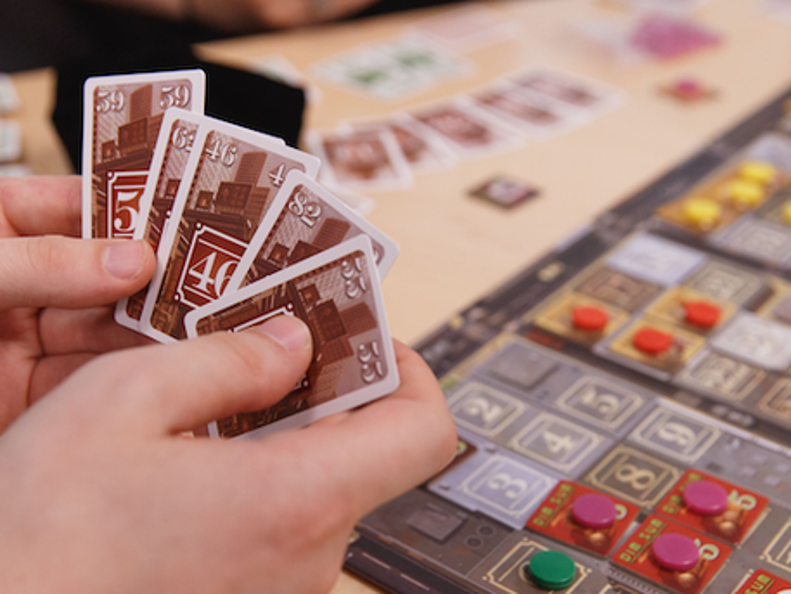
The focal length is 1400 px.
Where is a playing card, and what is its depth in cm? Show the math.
Position in the image: (213, 222)
Opposite edges: (149, 335), (262, 135)
Apparent span = √((262 − 149)² + (335 − 135)²) = 230 px
Real span ≈ 7.0 cm
Depth = focal length × real span ÷ apparent span = 1400 × 7.0 ÷ 230 = 42.6 cm
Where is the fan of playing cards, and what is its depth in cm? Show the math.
Position in the image: (237, 241)
Opposite edges: (89, 82), (383, 393)
Apparent span = √((383 − 89)² + (393 − 82)²) = 428 px
Real span ≈ 13.1 cm
Depth = focal length × real span ÷ apparent span = 1400 × 13.1 ÷ 428 = 42.9 cm
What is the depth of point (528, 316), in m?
0.515
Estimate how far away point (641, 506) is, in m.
0.422
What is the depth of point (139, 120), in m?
0.450
